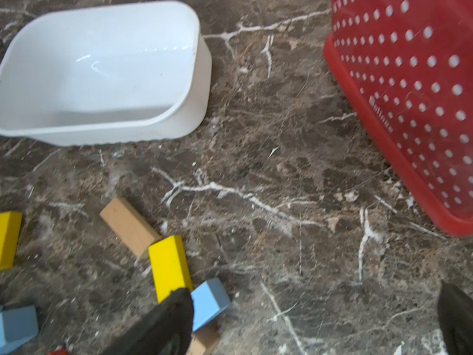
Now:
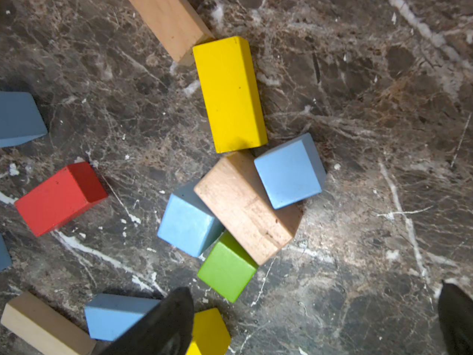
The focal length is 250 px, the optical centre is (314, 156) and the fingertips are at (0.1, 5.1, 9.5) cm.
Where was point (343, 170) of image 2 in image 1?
[241, 296]
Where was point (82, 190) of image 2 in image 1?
out of view
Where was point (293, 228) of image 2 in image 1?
[206, 344]
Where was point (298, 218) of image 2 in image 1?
[215, 340]
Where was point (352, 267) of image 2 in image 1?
out of view
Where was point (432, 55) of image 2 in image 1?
[274, 218]
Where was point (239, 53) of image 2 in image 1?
[174, 243]
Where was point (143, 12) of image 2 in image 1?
[122, 235]
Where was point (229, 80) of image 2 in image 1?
[168, 259]
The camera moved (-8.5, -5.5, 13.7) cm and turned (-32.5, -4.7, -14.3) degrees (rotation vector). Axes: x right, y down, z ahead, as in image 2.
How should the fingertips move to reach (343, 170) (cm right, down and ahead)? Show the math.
Same point in image 1: (241, 296)
Lens distortion: small
Corrected for the turn = (241, 296) rotated by (32.5, 4.7, 14.3) degrees = (258, 125)
Shift in x = 258 - 343 = -85 px
Pixels from centre = 258 - 314 = -56 px
Depth = (focal length × move right - pixels from centre × move ahead) / shift = (250 × (-8.5) - (-56) × 13.7) / (-85) = (-2125 - (-767.2)) / (-85) = -1357.8 / (-85) = 16.0 cm
Right of the camera = (x - centre x) × depth / focal length = (343 - 314) × 16.0 / 250 = 1.9 cm
Down from the camera = (y - centre y) × depth / focal length = (170 - 156) × 16.0 / 250 = 0.9 cm
Offset = (right, down, depth) - fingertips = (1.9, 0.9, 16.0) - (0.1, 5.1, 9.5) = (1.8, -4.2, 6.5) cm
Between the fingers? no
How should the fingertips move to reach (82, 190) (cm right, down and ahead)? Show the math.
Same point in image 1: out of view, so can't triangulate
Estimated depth ≈ 17.6 cm
Right of the camera = (x - centre x) × depth / focal length = (82 - 314) × 17.6 / 250 = -16.3 cm
Down from the camera = (y - centre y) × depth / focal length = (190 - 156) × 17.6 / 250 = 2.4 cm
Offset = (right, down, depth) - fingertips = (-16.3, 2.4, 17.6) - (0.1, 5.1, 9.5) = (-16.4, -2.7, 8.1) cm
Between the fingers? no
